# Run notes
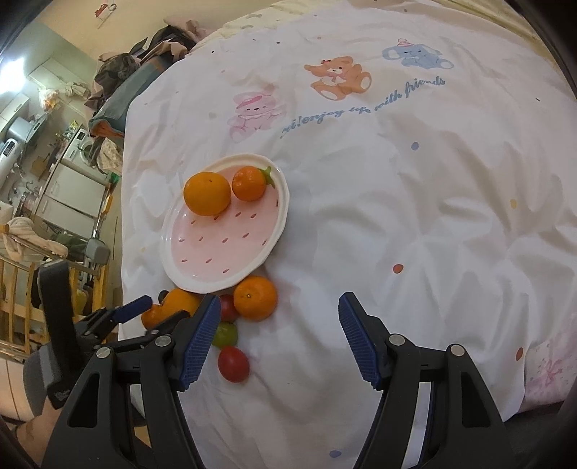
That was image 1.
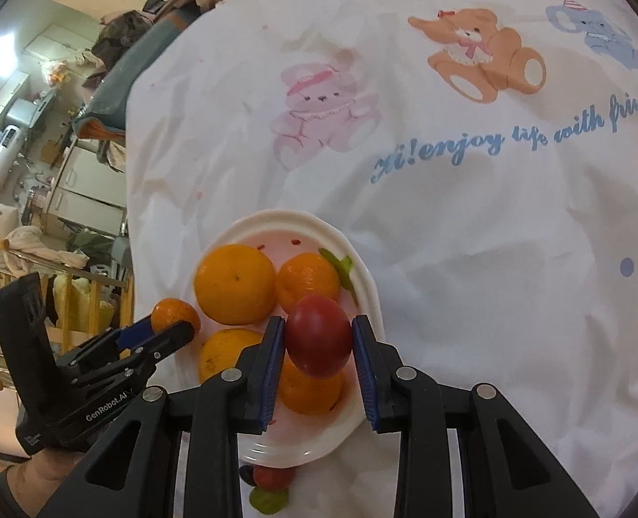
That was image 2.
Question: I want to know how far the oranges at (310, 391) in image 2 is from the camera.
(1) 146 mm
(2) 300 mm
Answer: (1) 146 mm

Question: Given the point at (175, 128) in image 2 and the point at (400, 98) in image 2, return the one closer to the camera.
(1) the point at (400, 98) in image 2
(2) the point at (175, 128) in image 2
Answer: (1) the point at (400, 98) in image 2

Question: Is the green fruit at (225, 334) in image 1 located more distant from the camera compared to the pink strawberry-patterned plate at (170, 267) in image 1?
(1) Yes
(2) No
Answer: (2) No

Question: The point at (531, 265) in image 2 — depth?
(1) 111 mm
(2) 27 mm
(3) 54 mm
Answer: (1) 111 mm

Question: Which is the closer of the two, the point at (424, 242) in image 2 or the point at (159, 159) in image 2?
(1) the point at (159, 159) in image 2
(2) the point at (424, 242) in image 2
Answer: (2) the point at (424, 242) in image 2

